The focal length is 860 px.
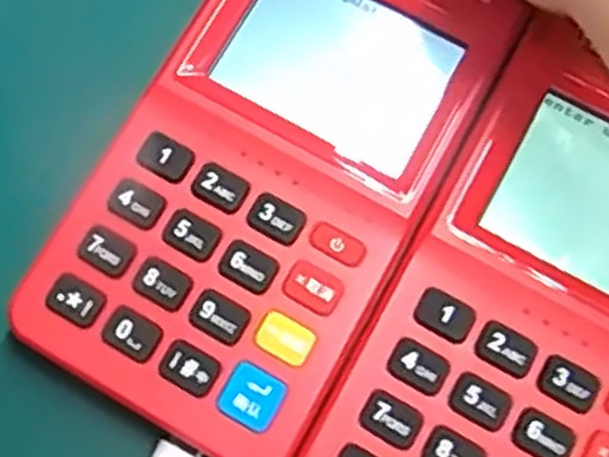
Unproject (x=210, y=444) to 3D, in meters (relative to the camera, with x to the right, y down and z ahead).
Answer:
(-0.020, 0.044, 0.178)

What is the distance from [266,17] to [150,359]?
9.3cm

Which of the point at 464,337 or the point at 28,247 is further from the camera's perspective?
the point at 28,247

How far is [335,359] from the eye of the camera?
0.599 feet

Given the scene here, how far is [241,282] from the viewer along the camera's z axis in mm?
185

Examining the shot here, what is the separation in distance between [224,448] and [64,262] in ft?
0.170

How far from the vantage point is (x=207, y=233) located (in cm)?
18.6

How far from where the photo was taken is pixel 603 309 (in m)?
0.191

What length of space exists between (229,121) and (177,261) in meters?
0.034

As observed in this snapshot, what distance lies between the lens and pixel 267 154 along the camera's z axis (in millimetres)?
191

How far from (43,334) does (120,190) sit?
3.5 centimetres

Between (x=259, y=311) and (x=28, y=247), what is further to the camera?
(x=28, y=247)

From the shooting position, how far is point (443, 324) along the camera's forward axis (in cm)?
18.6

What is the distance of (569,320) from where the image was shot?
188 millimetres

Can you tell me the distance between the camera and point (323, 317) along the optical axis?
18.5cm

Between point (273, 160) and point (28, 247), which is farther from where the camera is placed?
point (28, 247)

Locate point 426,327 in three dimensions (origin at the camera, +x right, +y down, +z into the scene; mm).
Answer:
(25, 21, 186)

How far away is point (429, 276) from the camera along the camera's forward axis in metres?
0.189

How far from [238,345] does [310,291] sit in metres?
0.019

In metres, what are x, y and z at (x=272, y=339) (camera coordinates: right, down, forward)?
(-0.007, 0.023, 0.182)

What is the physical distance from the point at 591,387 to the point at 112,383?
0.099 metres
